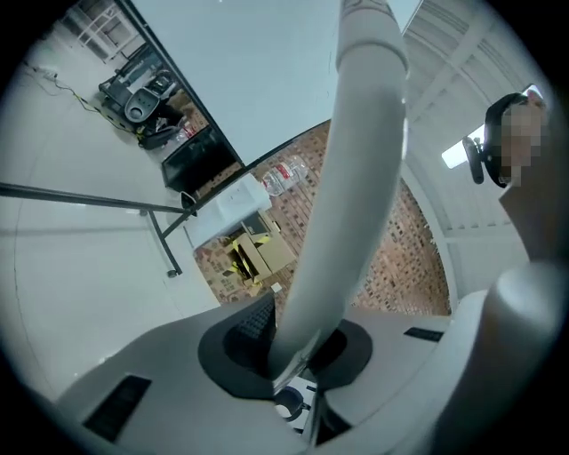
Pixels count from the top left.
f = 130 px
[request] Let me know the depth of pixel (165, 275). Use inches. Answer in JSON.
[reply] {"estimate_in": 27.4}
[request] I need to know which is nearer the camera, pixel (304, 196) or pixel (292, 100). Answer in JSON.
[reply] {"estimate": "pixel (292, 100)"}
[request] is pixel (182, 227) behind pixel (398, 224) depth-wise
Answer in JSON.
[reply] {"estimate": false}
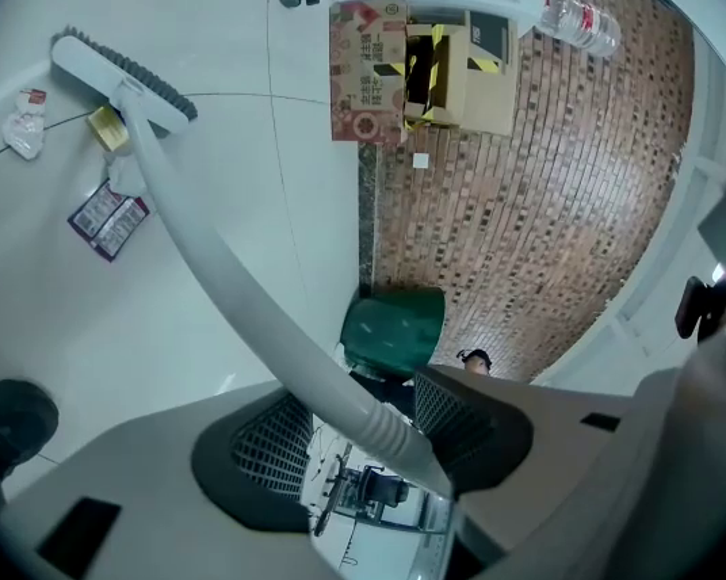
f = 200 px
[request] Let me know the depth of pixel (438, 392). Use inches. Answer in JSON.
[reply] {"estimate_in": 3.2}
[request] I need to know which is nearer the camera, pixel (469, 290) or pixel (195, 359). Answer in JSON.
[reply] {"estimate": "pixel (195, 359)"}
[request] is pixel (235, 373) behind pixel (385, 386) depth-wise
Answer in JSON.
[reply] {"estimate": false}
